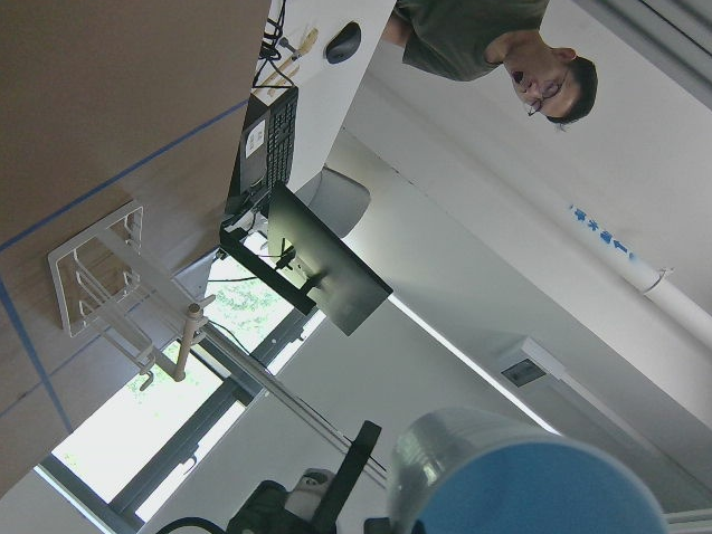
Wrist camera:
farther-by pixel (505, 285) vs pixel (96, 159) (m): 1.87
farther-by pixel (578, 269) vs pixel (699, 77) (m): 2.03
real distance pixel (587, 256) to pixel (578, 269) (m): 0.09
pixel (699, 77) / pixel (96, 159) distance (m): 0.57
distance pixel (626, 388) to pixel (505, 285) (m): 0.73
